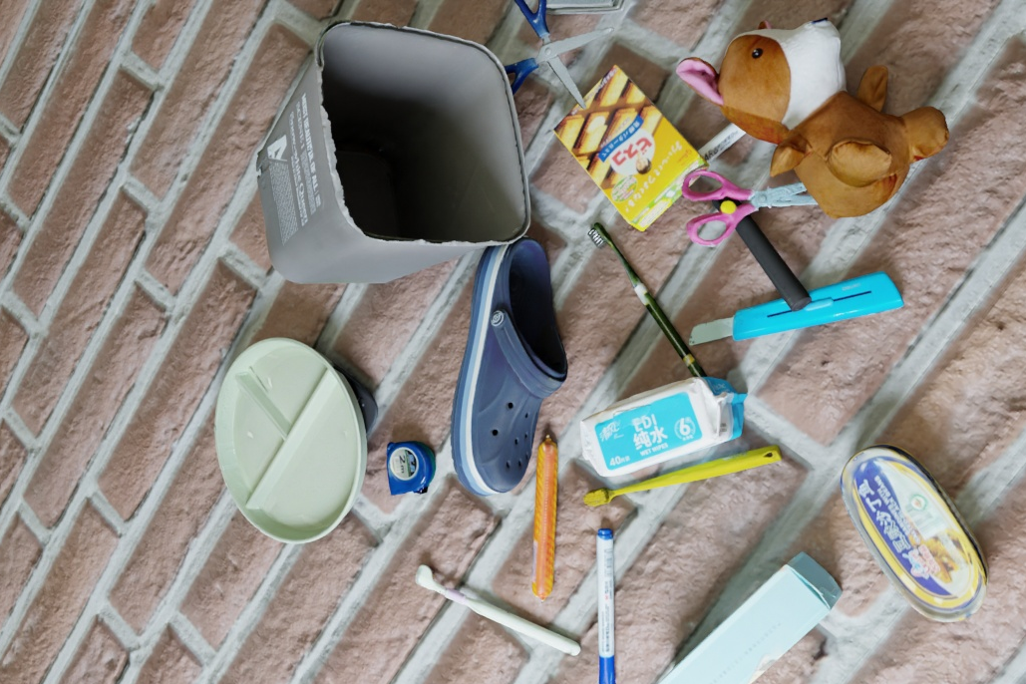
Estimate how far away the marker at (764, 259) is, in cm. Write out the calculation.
Edge pixels: (725, 198), (803, 307)
Physical size parallel to the image plane ≈ 11.8 cm
Size in the image = sqrt((803 - 725)^2 + (307 - 198)^2) = 134 px
Focal length ≈ 910 px
Distance = focal length * physical size / size in the image = 910 * 11.8 / 134 = 80.1 cm
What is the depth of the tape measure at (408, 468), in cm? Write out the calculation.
Edge pixels: (411, 440), (410, 492)
Physical size parallel to the image plane ≈ 5.5 cm
Size in the image = sqrt((411 - 410)^2 + (492 - 440)^2) = 52 px
Distance = focal length * physical size / size in the image = 910 * 5.5 / 52 = 96.2 cm
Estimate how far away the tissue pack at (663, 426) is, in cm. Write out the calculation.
Edge pixels: (582, 451), (746, 397)
Physical size parallel to the image plane ≈ 15.3 cm
Size in the image = sqrt((746 - 582)^2 + (451 - 397)^2) = 173 px
Distance = focal length * physical size / size in the image = 910 * 15.3 / 173 = 80.5 cm
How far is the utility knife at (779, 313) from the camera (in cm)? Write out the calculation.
Edge pixels: (691, 333), (897, 287)
Physical size parallel to the image plane ≈ 18.5 cm
Size in the image = sqrt((897 - 691)^2 + (333 - 287)^2) = 211 px
Distance = focal length * physical size / size in the image = 910 * 18.5 / 211 = 79.8 cm
